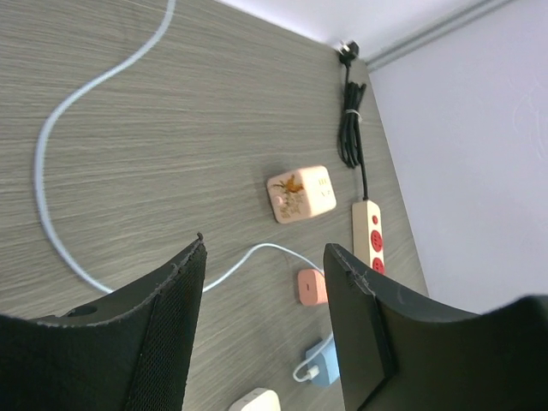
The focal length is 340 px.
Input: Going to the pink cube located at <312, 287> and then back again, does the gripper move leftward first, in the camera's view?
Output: no
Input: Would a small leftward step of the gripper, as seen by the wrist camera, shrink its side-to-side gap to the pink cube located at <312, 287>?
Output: no
